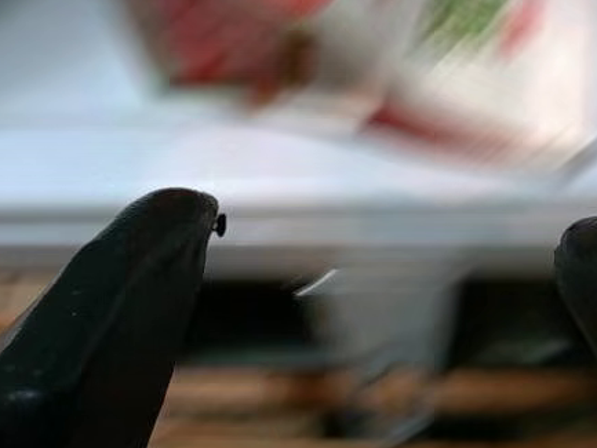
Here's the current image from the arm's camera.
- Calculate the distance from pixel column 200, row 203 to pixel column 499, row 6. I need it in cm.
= 11.2
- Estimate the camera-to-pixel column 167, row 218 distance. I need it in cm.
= 8.7
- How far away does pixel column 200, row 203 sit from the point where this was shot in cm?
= 9.7
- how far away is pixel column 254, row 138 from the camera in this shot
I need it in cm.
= 14.9
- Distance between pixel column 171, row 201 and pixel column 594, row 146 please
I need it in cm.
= 10.4
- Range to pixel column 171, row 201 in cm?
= 9.2
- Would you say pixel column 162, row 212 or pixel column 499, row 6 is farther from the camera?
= pixel column 499, row 6
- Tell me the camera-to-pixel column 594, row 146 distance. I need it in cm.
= 13.3
